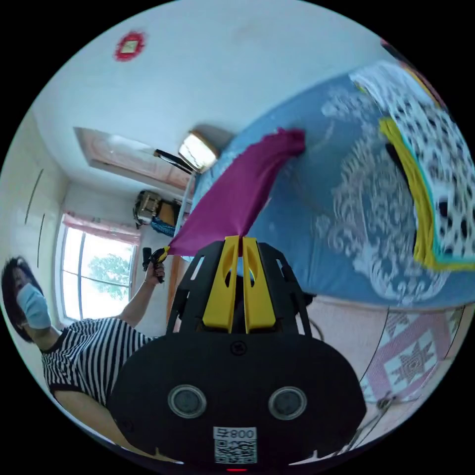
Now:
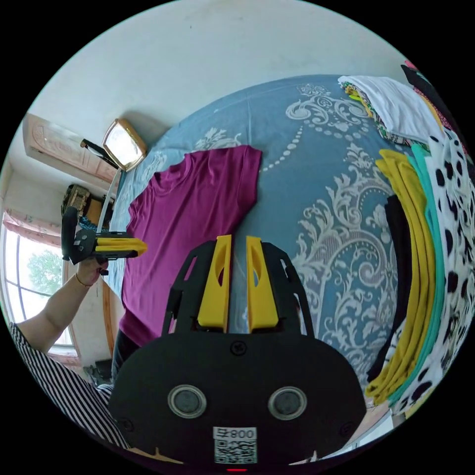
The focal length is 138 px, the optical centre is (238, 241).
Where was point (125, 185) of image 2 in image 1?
[202, 183]
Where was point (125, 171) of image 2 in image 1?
[200, 173]
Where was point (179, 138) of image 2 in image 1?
[248, 140]
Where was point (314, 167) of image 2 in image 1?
[343, 140]
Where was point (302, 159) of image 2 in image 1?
[335, 137]
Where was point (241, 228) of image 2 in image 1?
[308, 179]
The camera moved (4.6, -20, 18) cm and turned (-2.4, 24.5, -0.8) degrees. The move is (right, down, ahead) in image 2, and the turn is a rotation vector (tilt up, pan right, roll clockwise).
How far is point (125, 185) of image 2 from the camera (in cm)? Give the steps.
Match in image 1: (202, 183)
Lens distortion: too large to triangulate
Depth ≈ 85.1 cm
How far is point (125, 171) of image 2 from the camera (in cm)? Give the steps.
Match in image 1: (200, 173)
Lens distortion: too large to triangulate
Depth ≈ 88.5 cm
